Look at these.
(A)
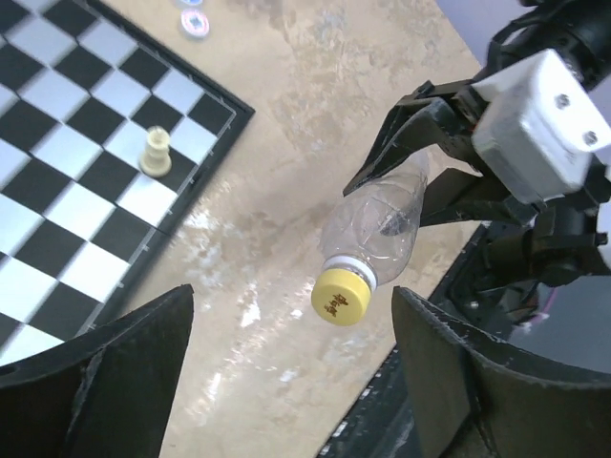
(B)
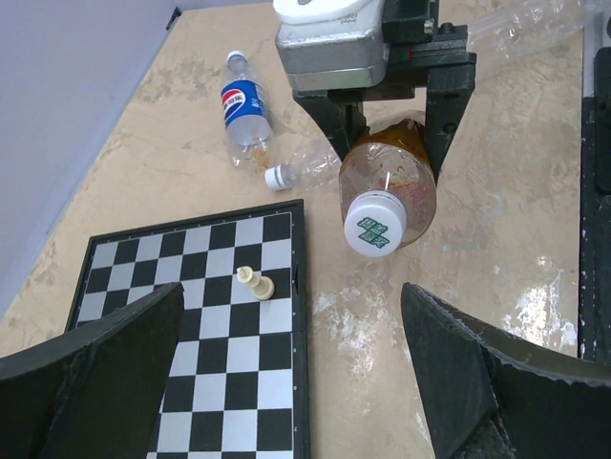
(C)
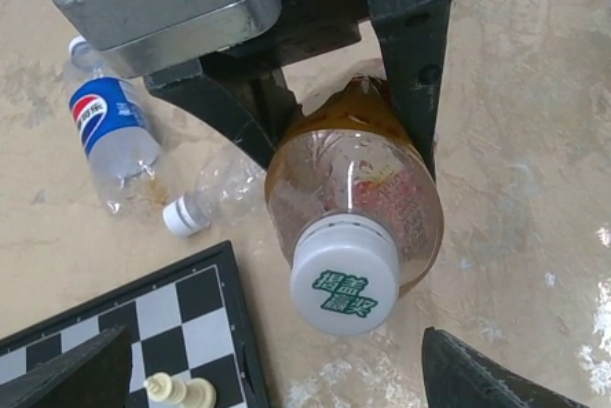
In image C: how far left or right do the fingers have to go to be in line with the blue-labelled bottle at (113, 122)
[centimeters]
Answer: left 15.2 centimeters
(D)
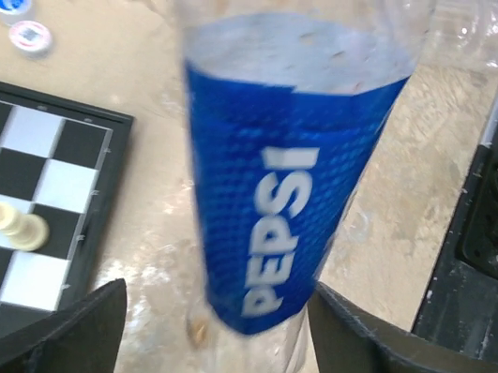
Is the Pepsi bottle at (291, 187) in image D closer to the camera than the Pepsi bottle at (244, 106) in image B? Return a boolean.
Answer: true
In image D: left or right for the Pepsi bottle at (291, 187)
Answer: right
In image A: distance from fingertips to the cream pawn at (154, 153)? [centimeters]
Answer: ~20.0 centimeters
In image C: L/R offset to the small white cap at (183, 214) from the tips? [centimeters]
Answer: left 8.5 centimeters
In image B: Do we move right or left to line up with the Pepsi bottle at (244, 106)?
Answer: left
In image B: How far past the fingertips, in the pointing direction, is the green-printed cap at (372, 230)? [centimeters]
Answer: ~4.2 centimeters
